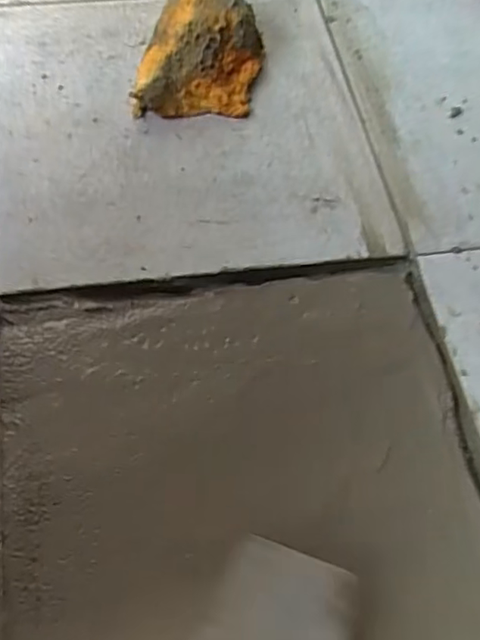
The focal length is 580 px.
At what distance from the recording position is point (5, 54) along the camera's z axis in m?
0.648

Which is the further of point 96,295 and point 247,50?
point 247,50

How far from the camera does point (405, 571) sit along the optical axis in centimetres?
47.2

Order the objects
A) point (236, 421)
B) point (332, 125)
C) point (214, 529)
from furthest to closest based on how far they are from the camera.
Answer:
point (332, 125) → point (236, 421) → point (214, 529)

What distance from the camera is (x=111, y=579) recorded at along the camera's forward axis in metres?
0.420

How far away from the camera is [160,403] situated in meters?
0.489

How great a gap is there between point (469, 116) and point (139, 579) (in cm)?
61.3

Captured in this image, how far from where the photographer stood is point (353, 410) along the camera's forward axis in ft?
1.712

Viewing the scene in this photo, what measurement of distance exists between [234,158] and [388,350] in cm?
25.4

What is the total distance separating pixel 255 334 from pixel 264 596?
0.223 meters

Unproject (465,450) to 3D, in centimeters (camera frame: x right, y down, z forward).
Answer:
(19.4, 11.5, 52.8)

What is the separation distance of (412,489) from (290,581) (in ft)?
0.481

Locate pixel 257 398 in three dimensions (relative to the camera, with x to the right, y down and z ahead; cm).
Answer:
(1.3, 7.0, 50.9)

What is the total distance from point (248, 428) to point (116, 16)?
522 millimetres

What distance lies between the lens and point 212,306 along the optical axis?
54.7cm

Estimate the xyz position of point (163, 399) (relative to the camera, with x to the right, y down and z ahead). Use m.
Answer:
(-0.067, 0.069, 0.490)

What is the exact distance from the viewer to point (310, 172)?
2.074 feet

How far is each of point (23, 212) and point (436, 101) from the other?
0.486m

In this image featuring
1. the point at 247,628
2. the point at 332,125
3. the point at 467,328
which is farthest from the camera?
the point at 332,125

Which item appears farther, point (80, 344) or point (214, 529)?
point (80, 344)

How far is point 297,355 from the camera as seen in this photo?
1.752 ft

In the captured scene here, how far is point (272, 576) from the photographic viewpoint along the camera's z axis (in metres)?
0.420

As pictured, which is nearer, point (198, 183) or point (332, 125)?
point (198, 183)
